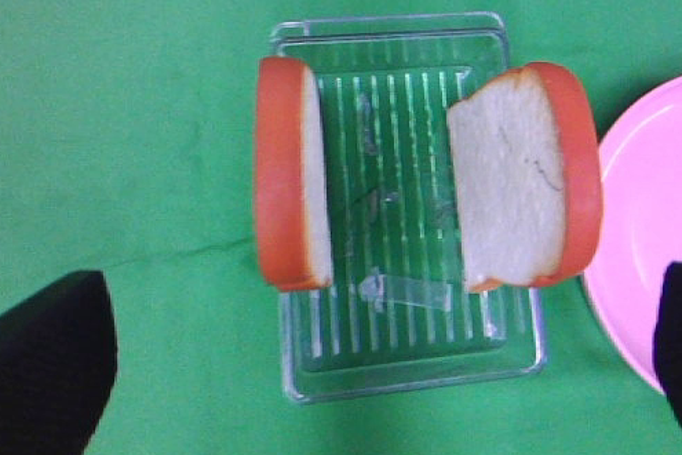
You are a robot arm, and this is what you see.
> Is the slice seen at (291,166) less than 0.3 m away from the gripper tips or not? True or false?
True
